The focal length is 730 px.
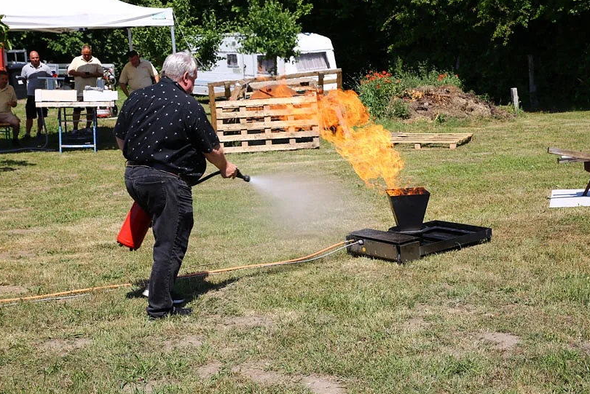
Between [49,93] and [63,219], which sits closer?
[63,219]

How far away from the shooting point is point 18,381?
459cm

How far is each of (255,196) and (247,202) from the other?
1.58ft

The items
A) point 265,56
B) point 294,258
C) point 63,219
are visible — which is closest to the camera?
point 294,258

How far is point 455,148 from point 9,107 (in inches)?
395

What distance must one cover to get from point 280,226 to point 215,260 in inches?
63.0

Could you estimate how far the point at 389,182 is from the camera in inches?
324

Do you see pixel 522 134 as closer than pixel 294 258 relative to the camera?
No

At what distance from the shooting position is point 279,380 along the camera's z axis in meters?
4.50

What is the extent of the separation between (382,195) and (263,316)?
4953mm

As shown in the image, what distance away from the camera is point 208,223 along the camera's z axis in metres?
9.08

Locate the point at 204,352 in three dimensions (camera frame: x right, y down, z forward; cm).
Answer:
(-61, 104, 495)

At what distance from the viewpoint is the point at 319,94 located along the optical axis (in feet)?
56.4

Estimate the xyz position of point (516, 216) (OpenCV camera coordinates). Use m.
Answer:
(2.58, 0.23, 8.52)

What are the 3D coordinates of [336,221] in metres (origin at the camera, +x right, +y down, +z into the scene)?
(0.51, 0.30, 8.91)

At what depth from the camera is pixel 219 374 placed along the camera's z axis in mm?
4601

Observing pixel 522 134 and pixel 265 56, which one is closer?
pixel 522 134

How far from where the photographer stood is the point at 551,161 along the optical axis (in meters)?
12.3

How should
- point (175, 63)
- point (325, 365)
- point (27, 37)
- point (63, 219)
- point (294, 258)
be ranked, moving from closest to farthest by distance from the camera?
1. point (325, 365)
2. point (175, 63)
3. point (294, 258)
4. point (63, 219)
5. point (27, 37)

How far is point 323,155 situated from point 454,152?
259cm

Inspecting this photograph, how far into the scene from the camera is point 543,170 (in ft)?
37.5

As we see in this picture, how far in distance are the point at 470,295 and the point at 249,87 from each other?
1200 centimetres

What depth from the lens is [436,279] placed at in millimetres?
6316
